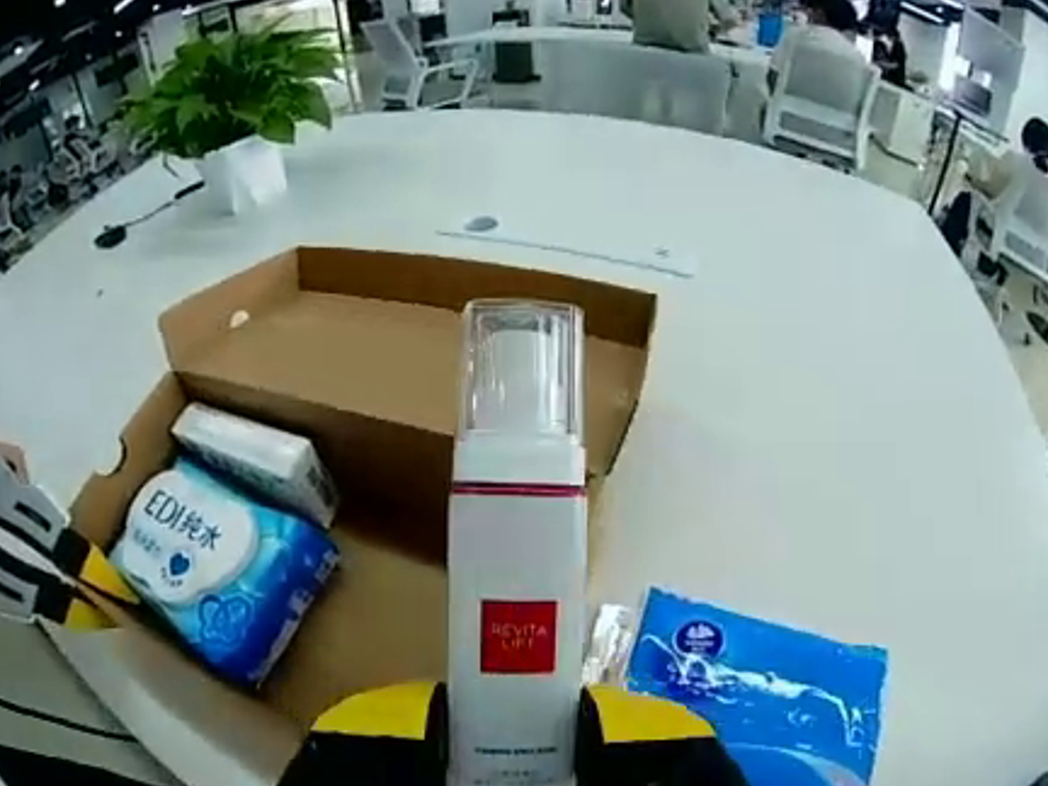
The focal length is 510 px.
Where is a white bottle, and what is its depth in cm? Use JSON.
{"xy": [515, 508], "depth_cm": 9.9}
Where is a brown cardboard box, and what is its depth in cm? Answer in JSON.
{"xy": [326, 345], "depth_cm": 32.3}
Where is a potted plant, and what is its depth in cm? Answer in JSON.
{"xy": [224, 107], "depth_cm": 54.1}
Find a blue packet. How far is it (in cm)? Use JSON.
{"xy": [229, 568], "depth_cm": 24.1}
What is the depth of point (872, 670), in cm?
18.0
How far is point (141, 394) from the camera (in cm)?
43.9
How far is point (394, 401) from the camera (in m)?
0.27
